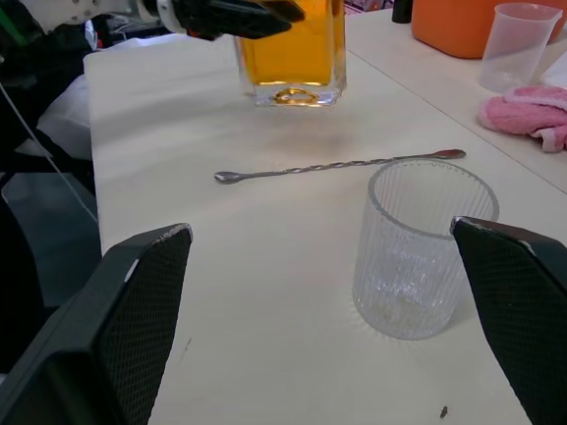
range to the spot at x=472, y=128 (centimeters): 42.9
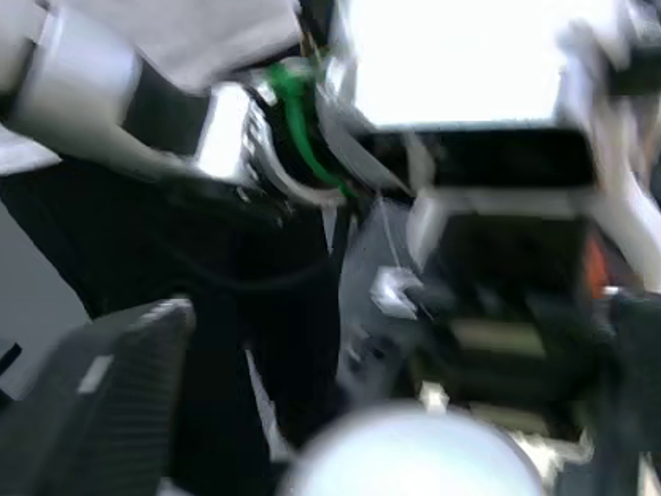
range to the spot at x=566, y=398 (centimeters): 14.8
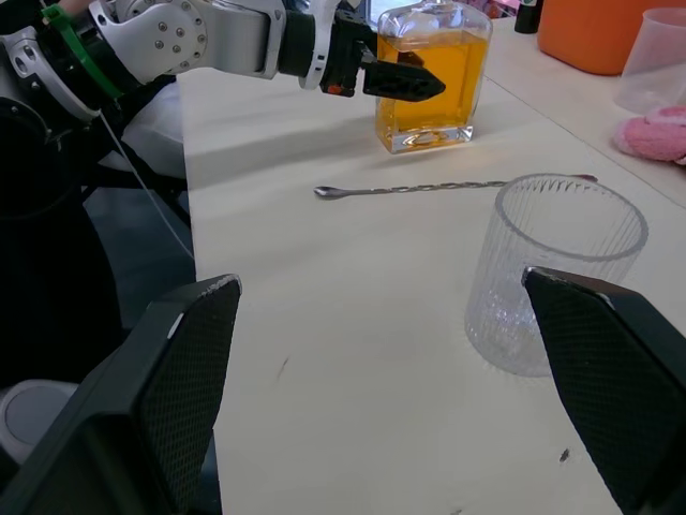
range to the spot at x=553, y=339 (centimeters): 9.3
